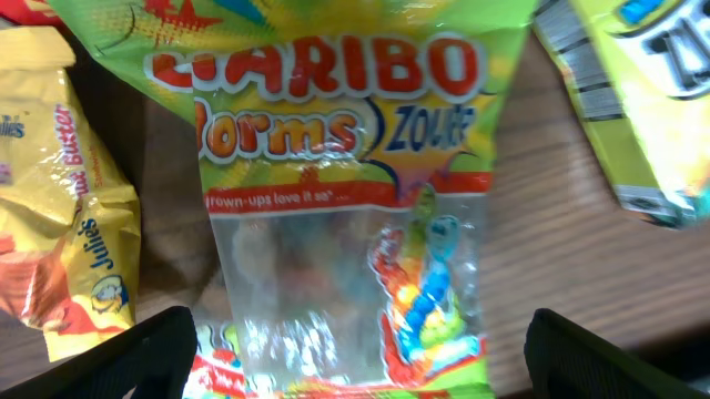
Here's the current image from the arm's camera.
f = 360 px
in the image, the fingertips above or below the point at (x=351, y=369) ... above
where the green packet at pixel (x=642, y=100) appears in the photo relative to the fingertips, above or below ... above
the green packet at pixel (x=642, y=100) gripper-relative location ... right 9.7 cm, then up 5.0 cm, then forward 5.3 cm
